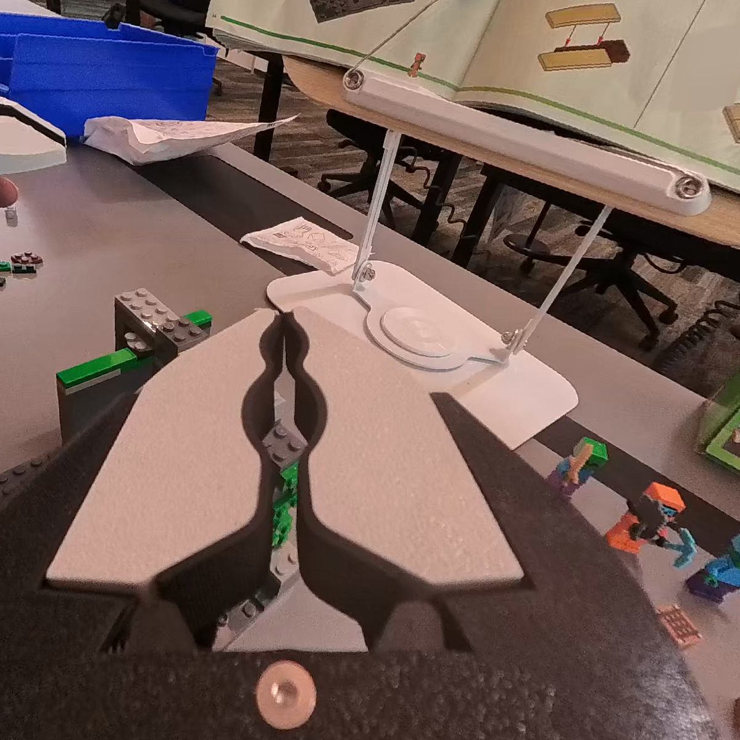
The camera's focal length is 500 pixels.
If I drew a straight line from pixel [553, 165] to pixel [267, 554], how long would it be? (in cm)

28.2

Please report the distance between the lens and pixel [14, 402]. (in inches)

9.7

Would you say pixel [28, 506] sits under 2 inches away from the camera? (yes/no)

No.

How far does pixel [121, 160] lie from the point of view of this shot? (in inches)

21.2

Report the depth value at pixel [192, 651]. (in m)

0.055

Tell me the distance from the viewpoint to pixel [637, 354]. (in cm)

215.2

